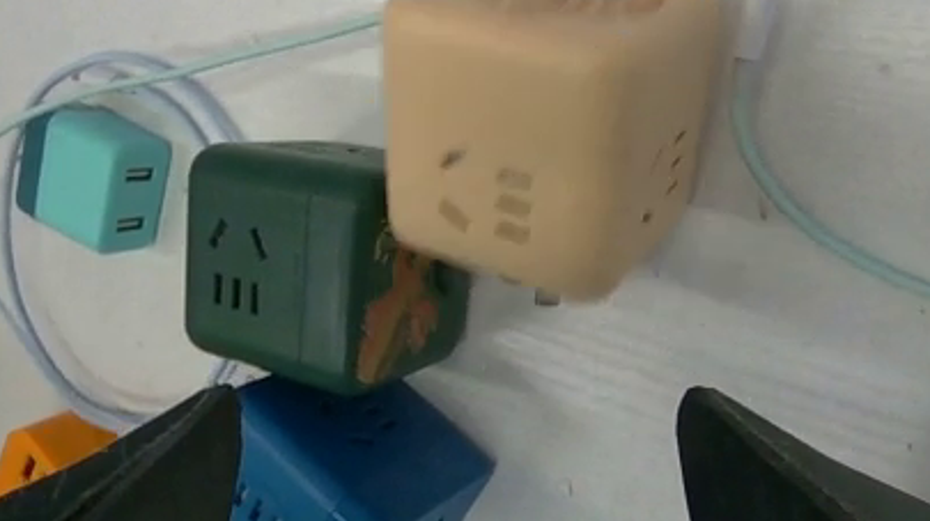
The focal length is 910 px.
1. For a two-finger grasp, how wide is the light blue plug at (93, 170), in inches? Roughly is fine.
2 inches
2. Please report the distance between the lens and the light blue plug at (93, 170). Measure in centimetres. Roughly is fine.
29 centimetres
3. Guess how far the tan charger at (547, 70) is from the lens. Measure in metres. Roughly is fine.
0.16 metres
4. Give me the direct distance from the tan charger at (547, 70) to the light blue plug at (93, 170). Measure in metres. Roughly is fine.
0.19 metres
